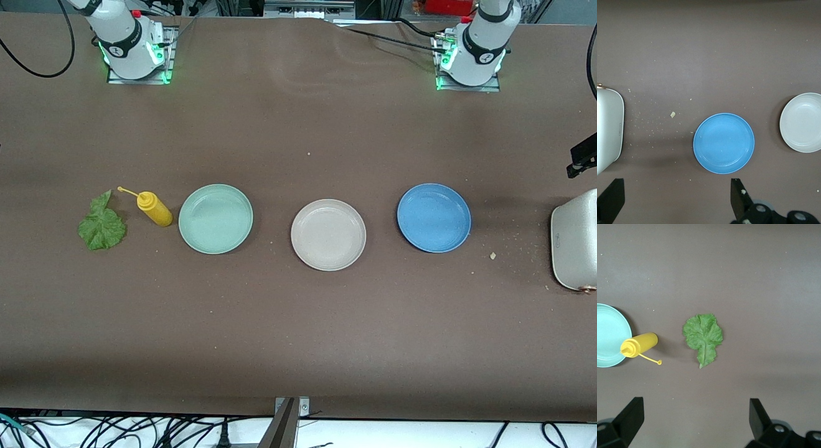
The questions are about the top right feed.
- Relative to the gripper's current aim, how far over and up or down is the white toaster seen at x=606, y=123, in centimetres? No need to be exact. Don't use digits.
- Nineteen centimetres left / one centimetre up.
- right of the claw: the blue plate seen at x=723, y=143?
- Yes.
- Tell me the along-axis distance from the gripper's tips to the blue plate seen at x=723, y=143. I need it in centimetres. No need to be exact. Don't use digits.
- Forty-three centimetres.
